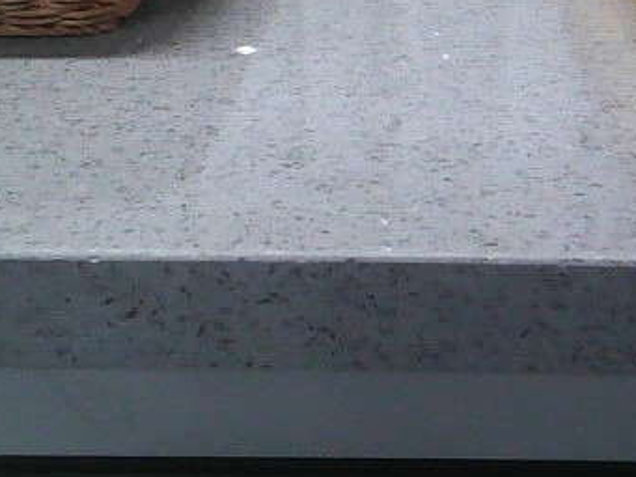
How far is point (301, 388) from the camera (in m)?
0.293
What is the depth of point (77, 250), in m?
0.254
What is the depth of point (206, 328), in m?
0.261
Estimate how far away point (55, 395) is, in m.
0.295
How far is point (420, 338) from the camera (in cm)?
26.1
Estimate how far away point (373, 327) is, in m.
0.260
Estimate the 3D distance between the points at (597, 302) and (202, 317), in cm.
11.1
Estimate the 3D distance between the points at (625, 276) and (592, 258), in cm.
1.0
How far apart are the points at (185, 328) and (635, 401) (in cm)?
14.3
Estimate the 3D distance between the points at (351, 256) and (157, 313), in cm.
5.8
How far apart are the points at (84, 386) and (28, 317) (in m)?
0.044
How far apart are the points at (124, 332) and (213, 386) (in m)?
0.043
